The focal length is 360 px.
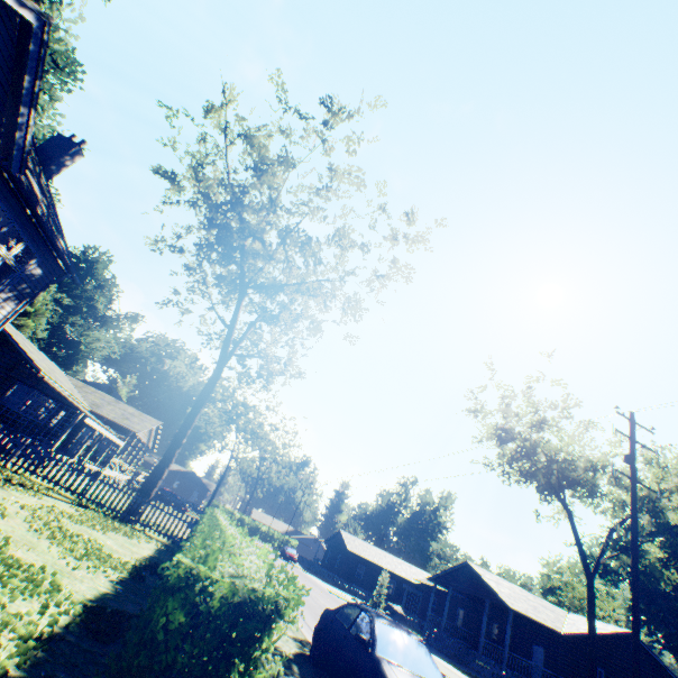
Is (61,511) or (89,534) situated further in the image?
(61,511)

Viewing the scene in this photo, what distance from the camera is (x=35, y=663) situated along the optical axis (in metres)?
3.98

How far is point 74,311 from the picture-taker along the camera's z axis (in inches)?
2413

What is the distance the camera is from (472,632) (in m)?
33.0

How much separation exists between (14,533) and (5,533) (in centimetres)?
30

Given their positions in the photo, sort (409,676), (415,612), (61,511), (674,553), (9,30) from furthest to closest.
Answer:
(415,612) → (674,553) → (61,511) → (9,30) → (409,676)

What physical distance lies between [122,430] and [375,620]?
36438mm

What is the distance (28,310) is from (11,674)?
56.7 meters

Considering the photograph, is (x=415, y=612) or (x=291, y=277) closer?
(x=291, y=277)

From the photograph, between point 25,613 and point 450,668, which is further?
point 450,668

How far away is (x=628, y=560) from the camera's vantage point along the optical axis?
839 inches

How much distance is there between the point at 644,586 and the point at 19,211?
56.0 meters

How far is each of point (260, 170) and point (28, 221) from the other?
1151 centimetres

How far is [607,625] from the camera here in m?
27.5

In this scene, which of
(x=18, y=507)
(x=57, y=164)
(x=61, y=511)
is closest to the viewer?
(x=18, y=507)

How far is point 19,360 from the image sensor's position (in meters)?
22.2

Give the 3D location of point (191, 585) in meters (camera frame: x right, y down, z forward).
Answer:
(-1.33, 2.23, 3.26)

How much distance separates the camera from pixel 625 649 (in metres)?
26.4

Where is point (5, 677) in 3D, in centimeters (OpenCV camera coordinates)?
(-329, 334, 358)

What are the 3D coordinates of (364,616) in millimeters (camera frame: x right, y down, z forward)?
(558, 6091, 7855)

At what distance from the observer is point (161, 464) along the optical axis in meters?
17.8

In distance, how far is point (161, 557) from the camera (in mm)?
12600

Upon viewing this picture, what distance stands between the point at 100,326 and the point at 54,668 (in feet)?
245
